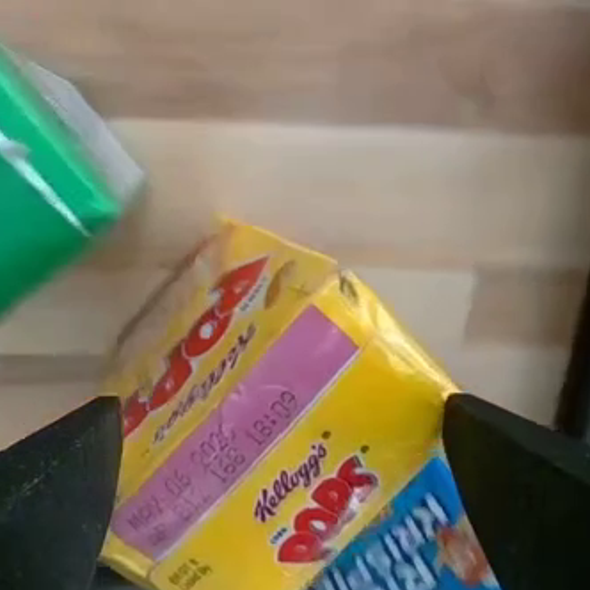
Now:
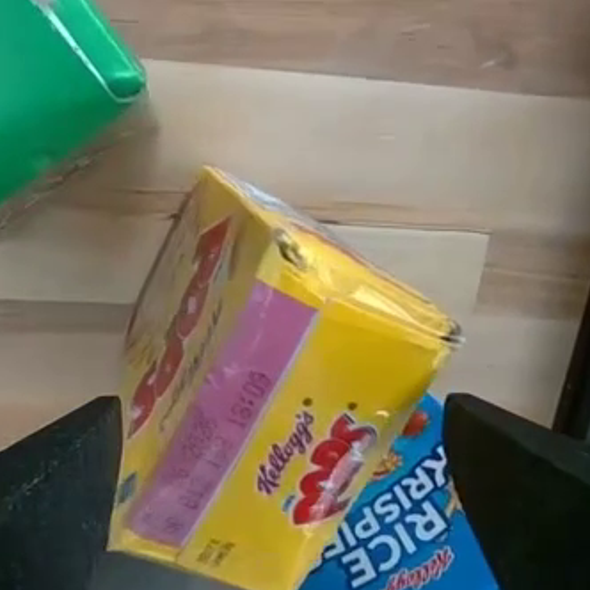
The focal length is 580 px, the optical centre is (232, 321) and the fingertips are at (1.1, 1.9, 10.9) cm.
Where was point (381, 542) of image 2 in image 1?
out of view
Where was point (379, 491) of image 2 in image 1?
[369, 540]
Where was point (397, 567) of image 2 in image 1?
out of view
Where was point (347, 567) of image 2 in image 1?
out of view
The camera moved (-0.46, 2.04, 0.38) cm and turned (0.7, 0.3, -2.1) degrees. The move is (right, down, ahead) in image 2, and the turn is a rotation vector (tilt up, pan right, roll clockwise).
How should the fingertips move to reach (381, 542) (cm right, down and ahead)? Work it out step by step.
In image 1: out of view, so can't triangulate
Depth: about 15.4 cm
Right of the camera = (x - centre x) * depth / focal length = (381 - 232) * 15.4 / 580 = 4.0 cm
Down from the camera = (y - centre y) * depth / focal length = (542 - 321) * 15.4 / 580 = 5.9 cm
From the fingertips = (right, down, depth) - fingertips = (4.0, 5.9, 15.4) - (1.1, 1.9, 10.9) = (2.9, 4.0, 4.5) cm
If I closed now, would that point be between the fingertips? no
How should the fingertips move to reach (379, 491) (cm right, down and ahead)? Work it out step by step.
In image 1: (369, 540)
Lens distortion: small
Without the rotation = (369, 540) rotated by (-0.7, -0.3, 2.1) degrees = (358, 553)
Disparity in y = 553 - 491 = 62 px
Pixels from centre = 553 - 321 = 232 px
Depth = (focal length * move down - pixels from centre * move ahead) / disparity = (580 * 2.04 - 232 * 0.38) / 62 = (1183.2 - 88.16) / 62 = 1095.04 / 62 = 17.7 cm
Right of the camera = (x - centre x) * depth / focal length = (379 - 232) * 17.7 / 580 = 4.5 cm
Down from the camera = (y - centre y) * depth / focal length = (491 - 321) * 17.7 / 580 = 5.2 cm
From the fingertips = (right, down, depth) - fingertips = (4.5, 5.2, 17.7) - (1.1, 1.9, 10.9) = (3.4, 3.3, 6.8) cm
If I closed now, would that point be between the fingertips? no
